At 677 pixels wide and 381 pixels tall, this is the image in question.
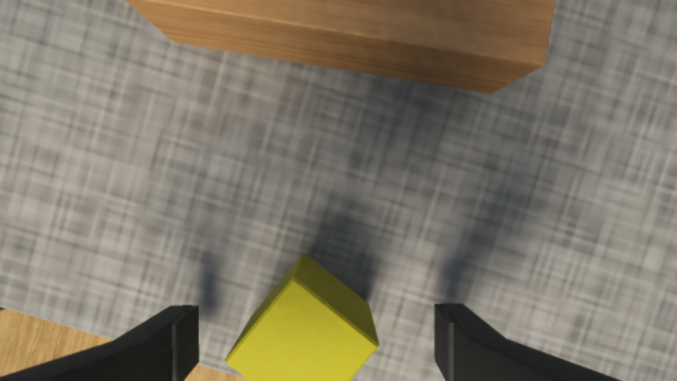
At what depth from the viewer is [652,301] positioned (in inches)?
5.65

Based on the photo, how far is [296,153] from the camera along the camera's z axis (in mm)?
139

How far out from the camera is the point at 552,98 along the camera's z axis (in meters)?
0.139

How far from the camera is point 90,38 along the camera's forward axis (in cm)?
13.7

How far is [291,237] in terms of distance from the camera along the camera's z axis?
0.141 m

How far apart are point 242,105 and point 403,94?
68 mm

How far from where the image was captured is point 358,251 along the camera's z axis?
14.1 cm

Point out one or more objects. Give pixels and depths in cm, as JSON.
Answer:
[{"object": "cube", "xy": [306, 330], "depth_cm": 10.6}]

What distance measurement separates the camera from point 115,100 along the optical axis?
138 mm

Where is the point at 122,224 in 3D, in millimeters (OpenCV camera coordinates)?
(-92, 15, 140)

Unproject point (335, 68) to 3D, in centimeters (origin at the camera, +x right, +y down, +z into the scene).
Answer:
(-0.1, -5.1, 13.7)

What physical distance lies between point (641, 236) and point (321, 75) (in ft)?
0.505

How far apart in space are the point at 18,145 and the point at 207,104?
3.20 inches

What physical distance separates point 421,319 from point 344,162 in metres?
0.076

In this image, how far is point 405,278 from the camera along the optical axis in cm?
14.2
